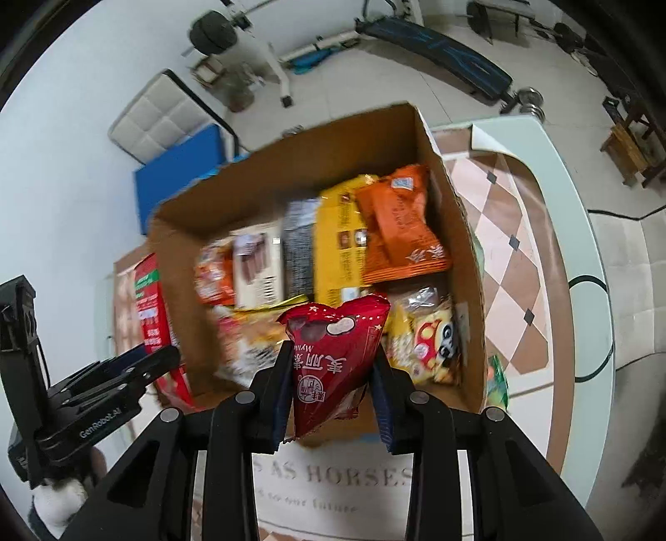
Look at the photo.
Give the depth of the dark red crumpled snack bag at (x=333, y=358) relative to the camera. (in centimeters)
That's 10 centimeters.
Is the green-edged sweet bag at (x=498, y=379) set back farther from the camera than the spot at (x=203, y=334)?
No
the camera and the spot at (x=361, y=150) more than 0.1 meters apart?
Yes
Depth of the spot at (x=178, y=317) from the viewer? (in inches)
Looks like 11 inches.
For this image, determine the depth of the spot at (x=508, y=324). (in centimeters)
23 centimeters.
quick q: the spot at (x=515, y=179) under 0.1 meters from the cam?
No
